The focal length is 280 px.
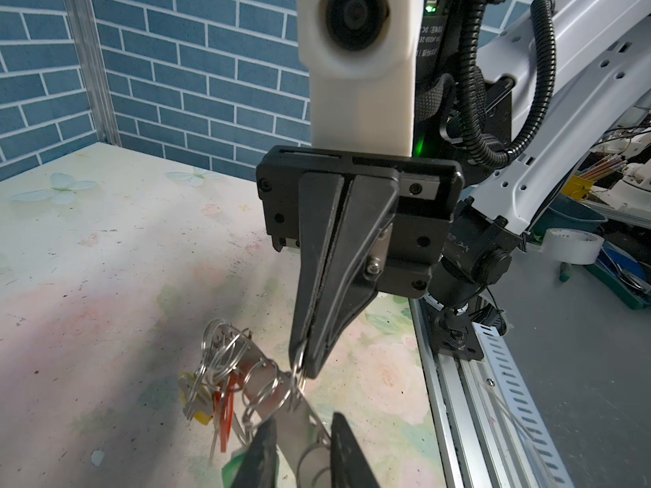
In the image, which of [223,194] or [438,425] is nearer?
[438,425]

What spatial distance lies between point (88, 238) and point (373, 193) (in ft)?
1.484

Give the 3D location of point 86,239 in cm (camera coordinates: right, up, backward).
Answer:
(-35.1, 0.6, -37.5)

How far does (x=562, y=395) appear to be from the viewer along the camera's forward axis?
0.378 meters

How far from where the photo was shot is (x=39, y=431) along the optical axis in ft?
0.653

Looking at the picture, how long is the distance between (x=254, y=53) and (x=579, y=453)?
0.751 metres

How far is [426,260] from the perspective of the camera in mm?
143

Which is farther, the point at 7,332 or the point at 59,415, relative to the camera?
the point at 7,332

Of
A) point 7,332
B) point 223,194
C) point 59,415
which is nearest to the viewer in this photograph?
point 59,415

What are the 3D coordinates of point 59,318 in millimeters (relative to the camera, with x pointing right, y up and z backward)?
(-298, -77, -277)

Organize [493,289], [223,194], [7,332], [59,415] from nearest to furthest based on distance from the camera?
1. [59,415]
2. [7,332]
3. [493,289]
4. [223,194]

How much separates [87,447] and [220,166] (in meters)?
0.597

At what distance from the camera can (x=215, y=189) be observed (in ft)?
1.874

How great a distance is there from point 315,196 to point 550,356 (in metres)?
0.488

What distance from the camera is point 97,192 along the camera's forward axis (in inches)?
18.46

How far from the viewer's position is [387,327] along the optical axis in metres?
0.394

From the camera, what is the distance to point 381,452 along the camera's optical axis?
26.2cm

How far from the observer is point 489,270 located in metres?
0.355

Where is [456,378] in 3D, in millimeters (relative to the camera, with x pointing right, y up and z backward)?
(164, -160, -356)

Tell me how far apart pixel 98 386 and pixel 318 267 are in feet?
0.917

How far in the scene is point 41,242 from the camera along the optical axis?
0.353 meters

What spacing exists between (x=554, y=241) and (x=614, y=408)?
14.01 inches
